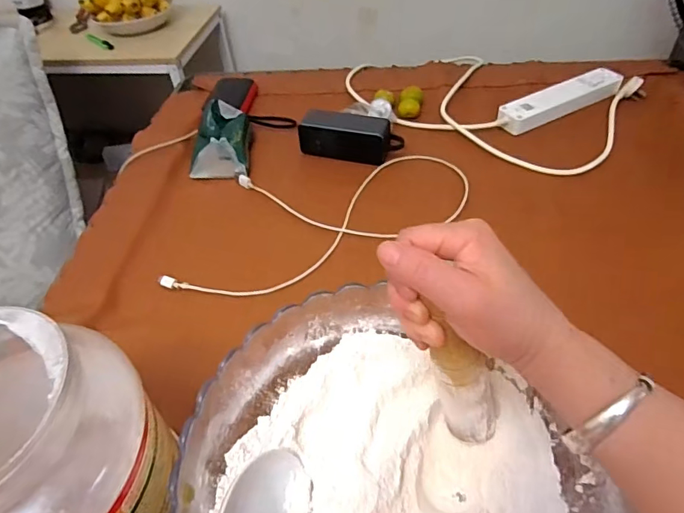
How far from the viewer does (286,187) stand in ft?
2.21

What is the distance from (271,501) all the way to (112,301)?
0.30 meters

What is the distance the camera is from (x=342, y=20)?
1.19 m

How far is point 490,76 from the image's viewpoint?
0.82 metres

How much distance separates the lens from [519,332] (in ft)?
0.87

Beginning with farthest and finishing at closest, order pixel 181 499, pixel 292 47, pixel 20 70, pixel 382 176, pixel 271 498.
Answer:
pixel 292 47 → pixel 20 70 → pixel 382 176 → pixel 271 498 → pixel 181 499

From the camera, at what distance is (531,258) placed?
1.901 ft

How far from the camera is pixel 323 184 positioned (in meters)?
0.68

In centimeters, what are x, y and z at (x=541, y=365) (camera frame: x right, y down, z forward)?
(11.0, 6.0, 27.1)

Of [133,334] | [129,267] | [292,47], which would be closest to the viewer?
[133,334]

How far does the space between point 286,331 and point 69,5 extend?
1.24m

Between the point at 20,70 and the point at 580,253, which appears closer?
the point at 580,253

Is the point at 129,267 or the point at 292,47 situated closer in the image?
the point at 129,267

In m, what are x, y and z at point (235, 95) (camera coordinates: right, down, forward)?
(-0.185, -0.281, 0.807)

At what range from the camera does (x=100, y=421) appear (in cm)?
26.7

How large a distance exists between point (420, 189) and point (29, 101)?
738 mm

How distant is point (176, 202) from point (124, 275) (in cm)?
12.9

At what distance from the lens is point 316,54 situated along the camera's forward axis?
3.992 ft

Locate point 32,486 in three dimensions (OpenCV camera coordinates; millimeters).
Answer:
(-149, 111, 234)

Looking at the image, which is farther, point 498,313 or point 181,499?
point 181,499

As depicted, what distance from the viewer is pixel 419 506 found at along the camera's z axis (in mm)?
361

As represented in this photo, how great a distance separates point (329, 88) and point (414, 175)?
0.29 metres

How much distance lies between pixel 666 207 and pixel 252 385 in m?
0.54
